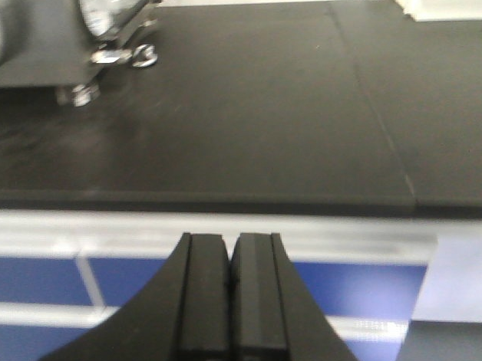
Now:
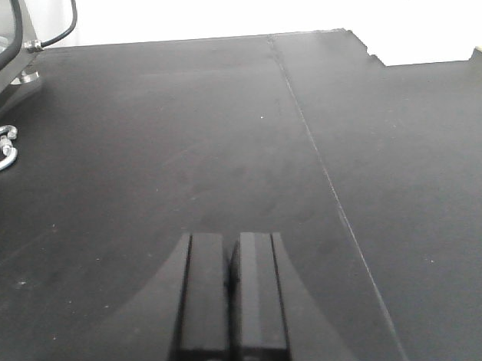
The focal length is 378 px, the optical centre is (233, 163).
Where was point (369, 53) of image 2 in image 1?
[404, 13]
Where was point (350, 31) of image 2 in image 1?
out of view
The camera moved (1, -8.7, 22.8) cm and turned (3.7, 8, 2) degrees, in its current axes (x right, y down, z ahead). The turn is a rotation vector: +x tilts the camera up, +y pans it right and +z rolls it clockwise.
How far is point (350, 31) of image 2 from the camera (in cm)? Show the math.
Match in image 1: out of view, so can't triangulate
Depth ≈ 73.9 cm
